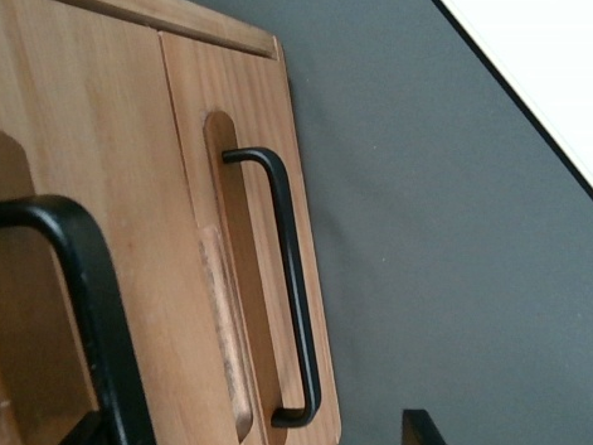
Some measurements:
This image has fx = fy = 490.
Prompt: Estimate depth: pixel (336, 358).
Response: 43 cm

Prompt: the depth at pixel (79, 192)?
Response: 17 cm

Prompt: Check whether pixel (71, 221) lies at a greater depth than pixel (408, 396).
Response: no

Prompt: Distance of pixel (320, 342) from the lens?
Response: 40 cm

Prompt: Guess how far pixel (212, 343) is from the lens.
Response: 24 cm

Prompt: For this image, determine the depth of pixel (393, 177).
Response: 38 cm

Prompt: How far from pixel (393, 177) is pixel (79, 192)?
Response: 26 cm

